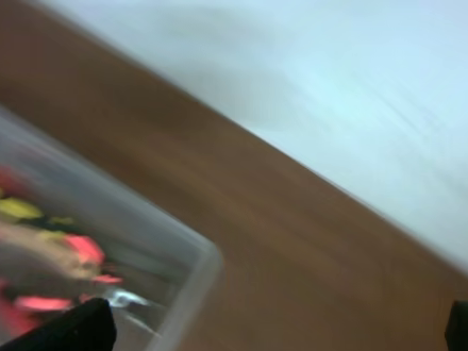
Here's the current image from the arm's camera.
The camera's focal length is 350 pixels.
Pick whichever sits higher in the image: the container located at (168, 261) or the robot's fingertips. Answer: In the image, the container located at (168, 261) appears higher than the robot's fingertips.
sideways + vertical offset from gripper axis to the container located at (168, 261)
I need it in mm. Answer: You'd move 139 mm to the left and 184 mm down.
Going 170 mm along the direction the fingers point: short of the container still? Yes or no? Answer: Yes
